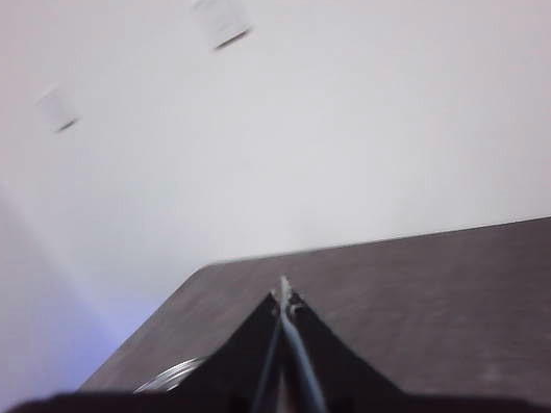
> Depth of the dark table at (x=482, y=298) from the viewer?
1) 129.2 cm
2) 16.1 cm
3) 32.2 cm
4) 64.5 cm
4) 64.5 cm
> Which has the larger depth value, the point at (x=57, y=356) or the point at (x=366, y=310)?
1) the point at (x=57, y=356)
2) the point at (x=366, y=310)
1) the point at (x=57, y=356)
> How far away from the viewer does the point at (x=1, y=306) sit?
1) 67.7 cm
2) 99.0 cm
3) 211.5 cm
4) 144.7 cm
4) 144.7 cm
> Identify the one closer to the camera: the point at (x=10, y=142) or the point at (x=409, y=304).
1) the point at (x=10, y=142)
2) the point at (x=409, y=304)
2) the point at (x=409, y=304)
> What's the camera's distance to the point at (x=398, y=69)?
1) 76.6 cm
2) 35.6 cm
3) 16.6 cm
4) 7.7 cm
1) 76.6 cm
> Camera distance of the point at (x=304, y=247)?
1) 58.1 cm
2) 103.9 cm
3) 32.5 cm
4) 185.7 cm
2) 103.9 cm
